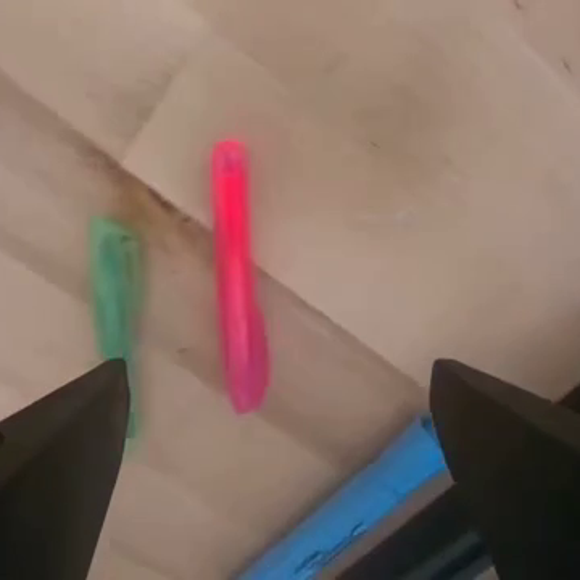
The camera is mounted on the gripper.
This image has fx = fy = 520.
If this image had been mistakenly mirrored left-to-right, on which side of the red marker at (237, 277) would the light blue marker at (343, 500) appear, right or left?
left
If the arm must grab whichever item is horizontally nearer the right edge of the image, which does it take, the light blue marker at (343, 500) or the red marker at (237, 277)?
the light blue marker
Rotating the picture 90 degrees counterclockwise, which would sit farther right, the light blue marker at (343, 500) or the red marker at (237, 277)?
the light blue marker
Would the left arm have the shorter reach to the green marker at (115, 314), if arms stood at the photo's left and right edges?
yes
